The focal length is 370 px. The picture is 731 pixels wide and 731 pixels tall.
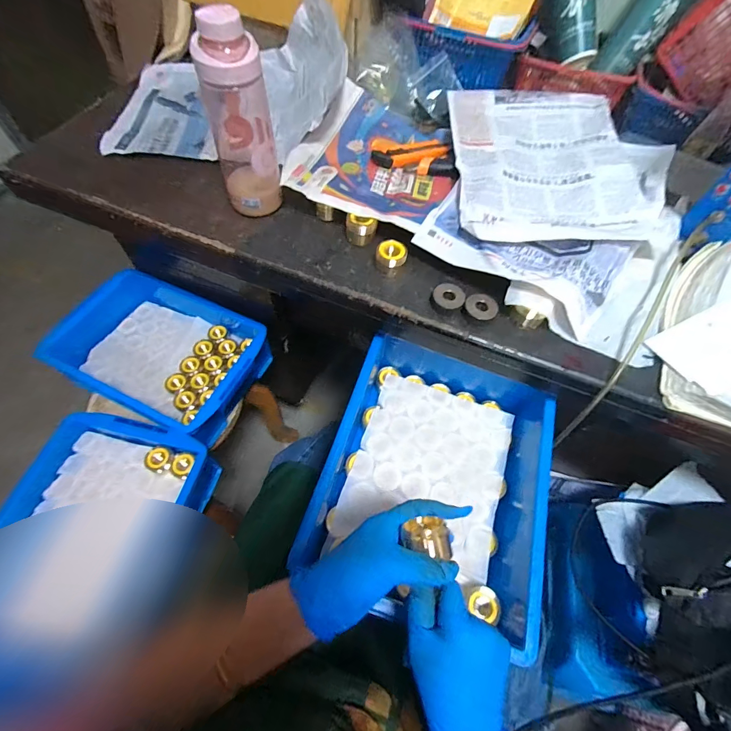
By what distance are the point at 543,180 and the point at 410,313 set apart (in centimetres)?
29.0

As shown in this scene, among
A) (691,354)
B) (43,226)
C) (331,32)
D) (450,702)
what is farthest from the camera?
(43,226)

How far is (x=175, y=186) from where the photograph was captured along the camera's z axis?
0.597 metres

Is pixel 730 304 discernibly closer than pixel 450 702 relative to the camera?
No

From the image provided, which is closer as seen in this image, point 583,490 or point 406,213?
point 406,213

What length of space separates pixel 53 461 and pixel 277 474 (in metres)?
0.341

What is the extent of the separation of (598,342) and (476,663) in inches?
14.65

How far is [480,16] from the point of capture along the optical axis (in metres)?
0.638

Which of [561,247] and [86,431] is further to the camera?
[86,431]

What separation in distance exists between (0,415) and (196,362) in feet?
3.058

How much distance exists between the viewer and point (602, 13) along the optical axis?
650 mm

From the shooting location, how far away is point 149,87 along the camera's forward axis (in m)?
0.675

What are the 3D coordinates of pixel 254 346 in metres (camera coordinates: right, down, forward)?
(-0.203, -0.034, 0.682)

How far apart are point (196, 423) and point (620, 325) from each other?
24.76 inches

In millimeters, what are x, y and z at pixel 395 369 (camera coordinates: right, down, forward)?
(48, 6, 603)

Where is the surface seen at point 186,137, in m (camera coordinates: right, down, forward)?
(-0.293, -0.372, 0.611)

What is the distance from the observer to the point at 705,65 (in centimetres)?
57.8

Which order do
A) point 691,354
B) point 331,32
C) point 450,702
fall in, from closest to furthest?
point 450,702
point 691,354
point 331,32

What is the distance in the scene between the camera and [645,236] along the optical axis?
47.3 centimetres

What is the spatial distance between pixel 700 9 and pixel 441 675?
0.929 meters

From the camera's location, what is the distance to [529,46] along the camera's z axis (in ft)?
2.206

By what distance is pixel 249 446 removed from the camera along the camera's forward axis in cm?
119.4

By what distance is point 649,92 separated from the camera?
626 mm
